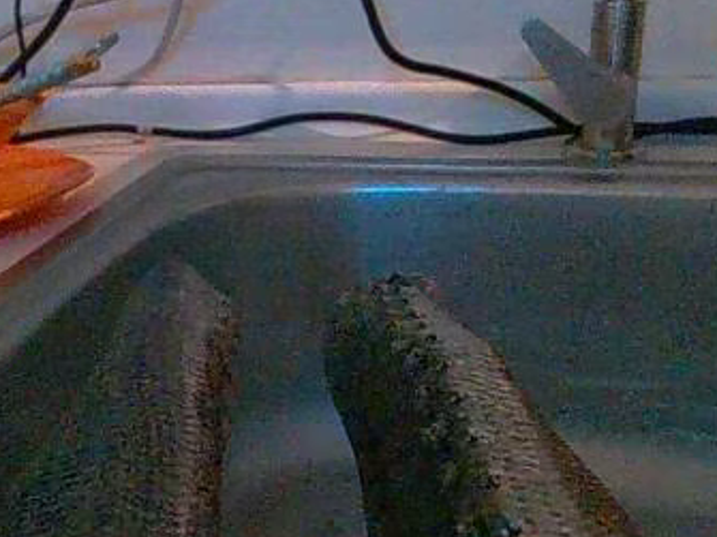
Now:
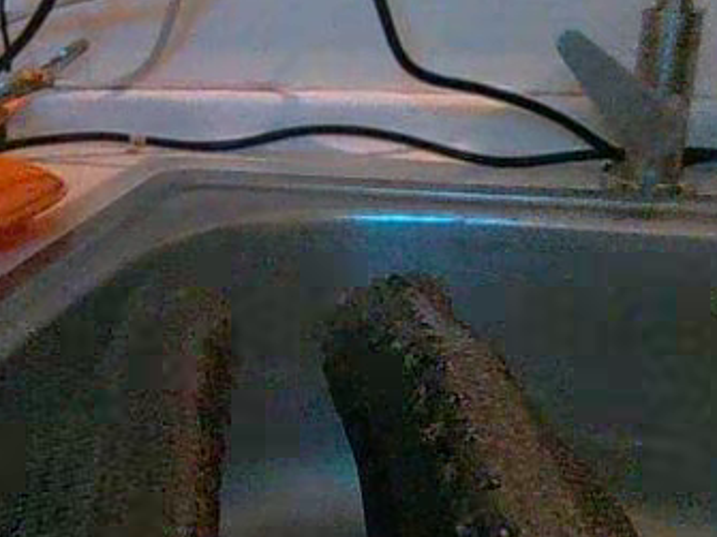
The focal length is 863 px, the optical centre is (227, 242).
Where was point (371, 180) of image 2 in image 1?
[360, 158]
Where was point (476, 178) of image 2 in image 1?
[453, 154]
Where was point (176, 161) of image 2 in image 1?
[182, 148]
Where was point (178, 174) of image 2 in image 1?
[186, 158]
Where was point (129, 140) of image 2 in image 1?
[137, 130]
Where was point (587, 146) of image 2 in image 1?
[549, 123]
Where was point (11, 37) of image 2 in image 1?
[27, 39]
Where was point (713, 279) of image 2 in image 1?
[662, 232]
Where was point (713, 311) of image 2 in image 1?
[663, 260]
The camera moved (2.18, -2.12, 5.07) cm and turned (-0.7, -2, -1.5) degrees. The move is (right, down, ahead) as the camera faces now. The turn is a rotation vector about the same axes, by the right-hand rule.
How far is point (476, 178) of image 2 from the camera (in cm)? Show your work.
In image 1: (453, 154)
Lens distortion: small
Corrected for the turn = (453, 154) rotated by (0.7, 2, 1.5) degrees = (488, 149)
Parallax in y = 149 - 178 = -29 px
Pixels from centre = 149 - 242 = -93 px
Depth = (focal length * move down - pixels from centre * move ahead) / parallax = (863 * (-2.12) - (-93) * 5.07) / (-29) = (-1829.56 - (-471.51)) / (-29) = -1358.05 / (-29) = 46.8 cm
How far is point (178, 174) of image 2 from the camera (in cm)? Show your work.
In image 1: (186, 158)
Lens distortion: small
Corrected for the turn = (186, 158) rotated by (0.7, 2, 1.5) degrees = (218, 147)
Parallax in x = 218 - 178 = 40 px
Pixels from centre = 218 - 227 = -9 px
Depth = (focal length * move right - pixels from centre * move ahead) / parallax = (863 * 2.18 - (-9) * 5.07) / 40 = (1881.34 - (-45.63)) / 40 = 1926.97 / 40 = 48.2 cm
